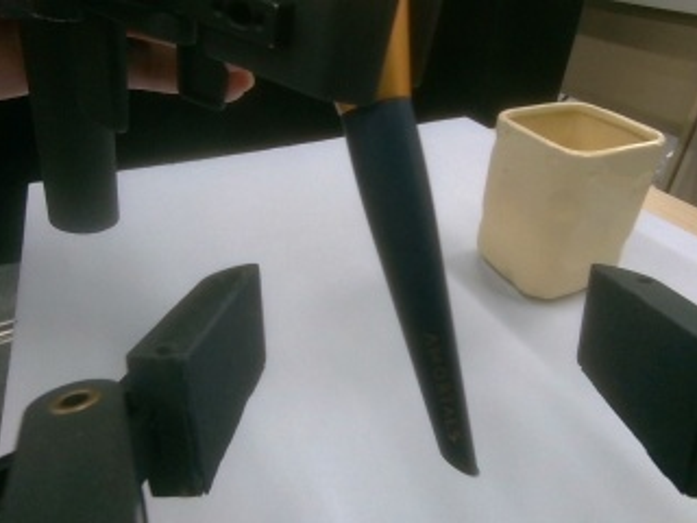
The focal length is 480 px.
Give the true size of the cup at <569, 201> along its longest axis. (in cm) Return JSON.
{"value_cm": 13.7}

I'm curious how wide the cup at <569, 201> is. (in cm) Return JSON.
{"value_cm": 9.8}

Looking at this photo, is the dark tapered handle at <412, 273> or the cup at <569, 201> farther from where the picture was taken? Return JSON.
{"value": "cup"}

